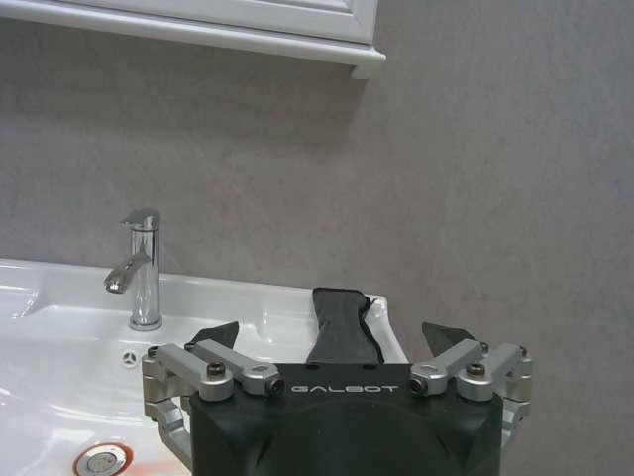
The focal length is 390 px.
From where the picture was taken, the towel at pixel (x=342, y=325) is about 22.7 inches away.
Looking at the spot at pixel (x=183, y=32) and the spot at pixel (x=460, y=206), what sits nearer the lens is the spot at pixel (x=183, y=32).
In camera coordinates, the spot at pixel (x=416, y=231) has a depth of 26.3 inches.
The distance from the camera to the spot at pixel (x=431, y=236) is 26.4 inches.
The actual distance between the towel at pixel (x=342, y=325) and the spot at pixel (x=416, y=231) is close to 8.5 inches.
